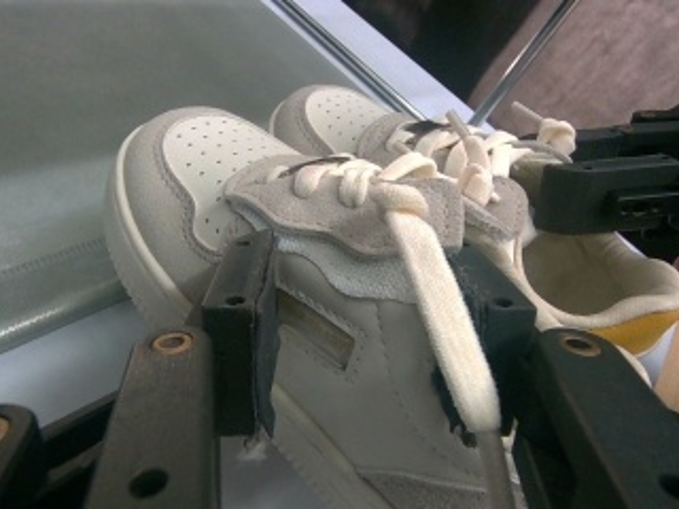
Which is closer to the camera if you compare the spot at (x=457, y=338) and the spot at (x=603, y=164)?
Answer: The spot at (x=457, y=338) is the nearer one.
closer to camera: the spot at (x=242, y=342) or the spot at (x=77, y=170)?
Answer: Looks like the spot at (x=242, y=342).
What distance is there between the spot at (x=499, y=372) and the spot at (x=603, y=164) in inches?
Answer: The distance is about 4 inches.
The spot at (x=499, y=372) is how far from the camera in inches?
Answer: Roughly 3 inches.
